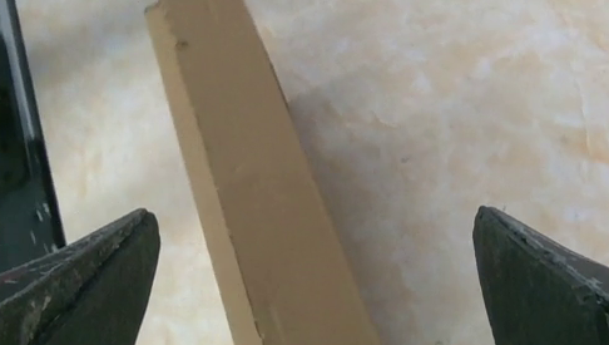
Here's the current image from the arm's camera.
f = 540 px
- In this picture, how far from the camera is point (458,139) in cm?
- Roughly 47.0 cm.
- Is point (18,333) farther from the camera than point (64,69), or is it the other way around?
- Point (64,69) is the more distant one.
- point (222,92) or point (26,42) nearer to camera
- Point (222,92) is the nearer one.
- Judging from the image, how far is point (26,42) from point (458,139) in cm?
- They're about 47.6 cm apart.
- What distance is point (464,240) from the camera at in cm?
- It's roughly 43.8 cm from the lens.
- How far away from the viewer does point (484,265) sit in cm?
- I'd say 14.2 cm.
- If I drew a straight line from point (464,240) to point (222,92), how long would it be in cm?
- roughly 25.3 cm
